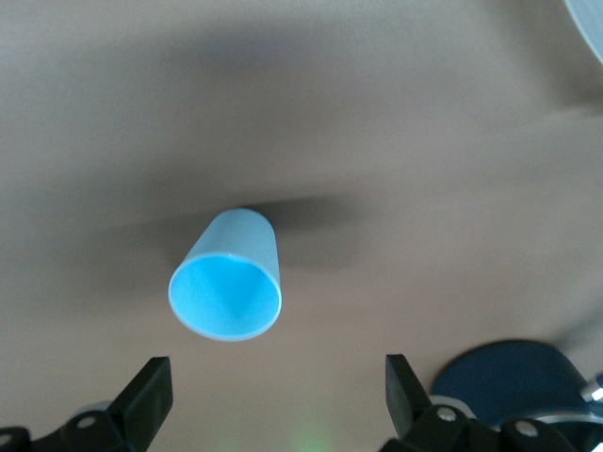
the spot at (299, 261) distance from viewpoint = 336mm
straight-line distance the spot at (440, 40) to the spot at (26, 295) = 431mm
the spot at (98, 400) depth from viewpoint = 442mm
